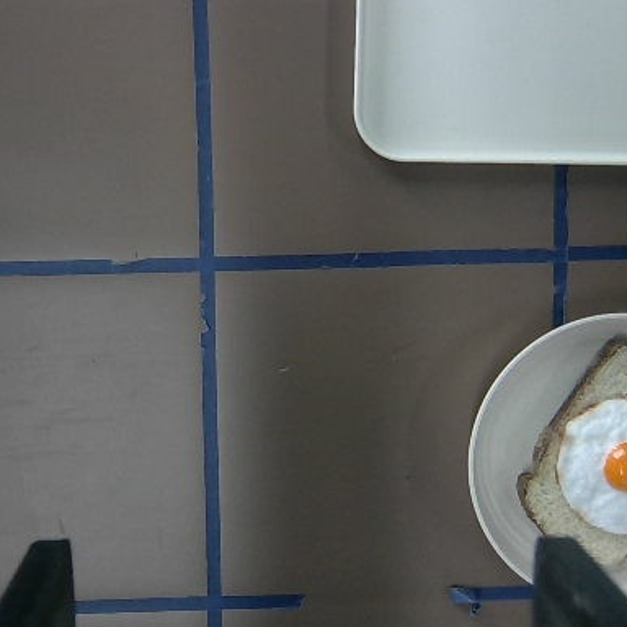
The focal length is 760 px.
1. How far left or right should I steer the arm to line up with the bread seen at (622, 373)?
9.5 inches right
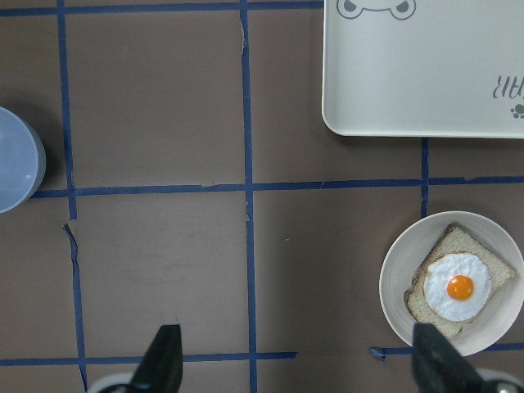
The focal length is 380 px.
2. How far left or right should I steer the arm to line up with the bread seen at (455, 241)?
9.4 inches right
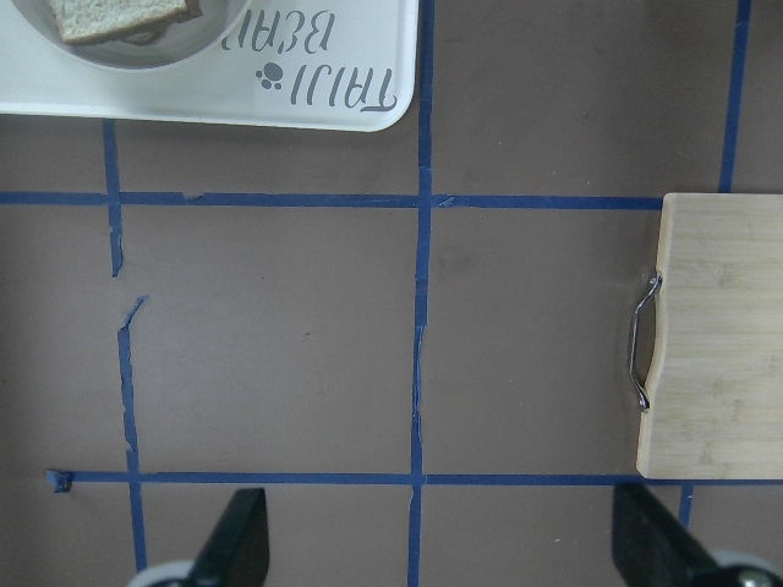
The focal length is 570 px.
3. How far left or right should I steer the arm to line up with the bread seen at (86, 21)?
8.9 inches left
